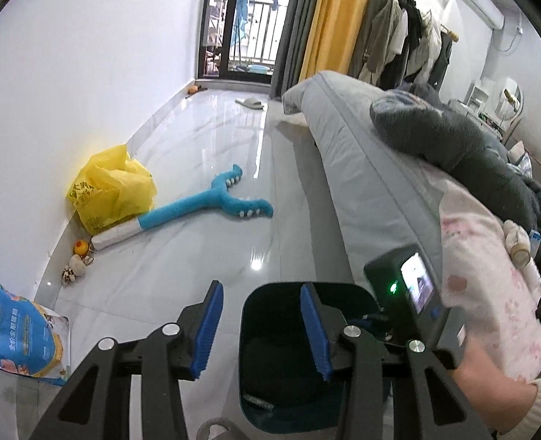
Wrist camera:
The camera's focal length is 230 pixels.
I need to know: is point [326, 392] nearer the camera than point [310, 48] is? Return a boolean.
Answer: true
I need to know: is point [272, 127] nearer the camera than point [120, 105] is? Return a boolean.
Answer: false
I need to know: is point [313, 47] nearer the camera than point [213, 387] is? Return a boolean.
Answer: false
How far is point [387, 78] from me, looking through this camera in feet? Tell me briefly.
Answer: Depth: 4.8 ft.
